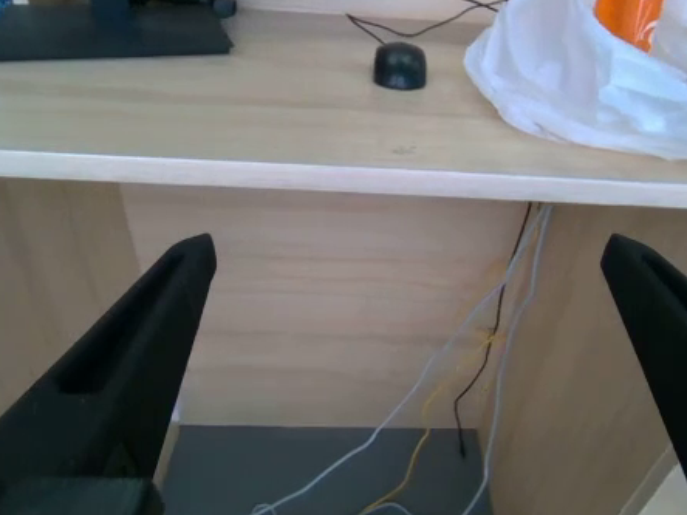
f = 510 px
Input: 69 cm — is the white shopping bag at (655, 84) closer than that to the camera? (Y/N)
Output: Y
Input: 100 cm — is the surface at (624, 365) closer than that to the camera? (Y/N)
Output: Y
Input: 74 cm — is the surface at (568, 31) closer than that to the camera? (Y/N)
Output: Y
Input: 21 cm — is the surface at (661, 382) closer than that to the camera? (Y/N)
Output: Y
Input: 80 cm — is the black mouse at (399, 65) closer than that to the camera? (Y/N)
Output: Y
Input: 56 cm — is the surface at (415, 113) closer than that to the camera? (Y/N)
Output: Y
